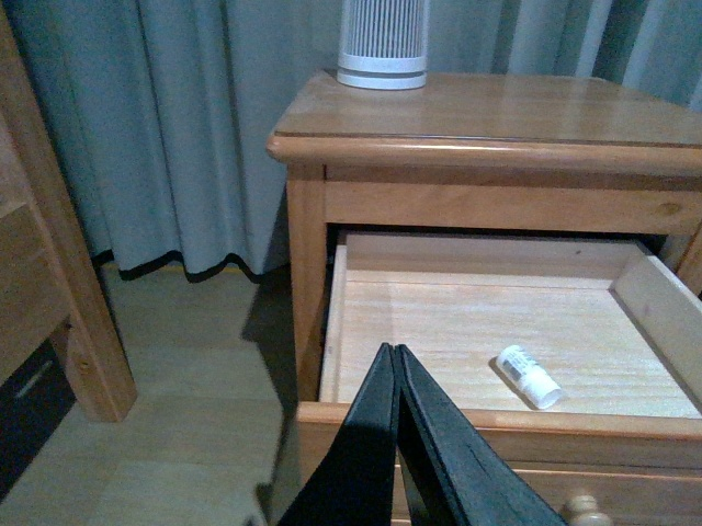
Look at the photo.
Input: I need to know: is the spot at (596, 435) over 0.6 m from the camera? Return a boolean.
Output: false
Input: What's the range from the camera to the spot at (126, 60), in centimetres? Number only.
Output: 78.7
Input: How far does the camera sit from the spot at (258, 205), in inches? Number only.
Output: 34.3
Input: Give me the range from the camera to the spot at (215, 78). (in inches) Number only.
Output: 31.0
